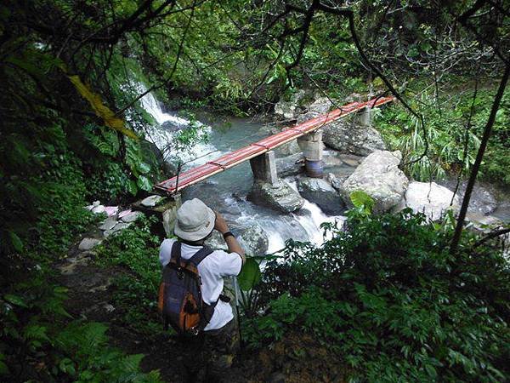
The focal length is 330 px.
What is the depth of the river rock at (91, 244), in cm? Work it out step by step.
Edge pixels: (78, 244), (101, 242)
Physical size: about 37.4 cm
Size in the image = sqrt((101 - 78)^2 + (244 - 242)^2) = 23 px
Distance = focal length * physical size / size in the image = 330 * 37.4 / 23 = 536.6 cm
